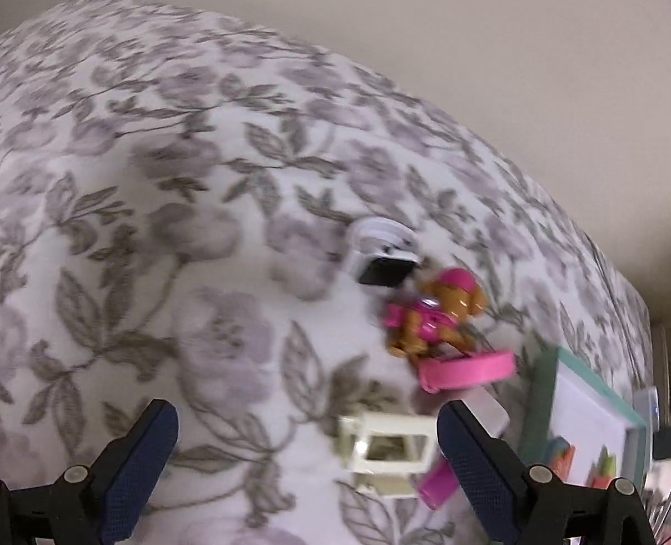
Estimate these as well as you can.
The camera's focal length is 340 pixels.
How far does the camera sit from the spot at pixel <561, 396>?
approximately 24.8 cm
Report the depth value at the spot at pixel <230, 225>.
approximately 21.7 cm
Which would the camera see as farther away: the spot at pixel <432, 445> or the spot at pixel <509, 290>?
the spot at pixel <509, 290>
Which object, the spot at pixel <359, 509> or the spot at pixel <144, 99>, has more distance to the camera?
the spot at pixel <144, 99>
In this picture, how far from the camera is the spot at pixel <399, 95>?
approximately 37.6 cm
Give an estimate of the distance between the spot at pixel <230, 225> and the spot at pixel <509, 290>.
approximately 23.9 cm
Compute the norm of the vector from the spot at pixel <144, 99> to the spot at pixel <561, 396>.
approximately 46.9 cm
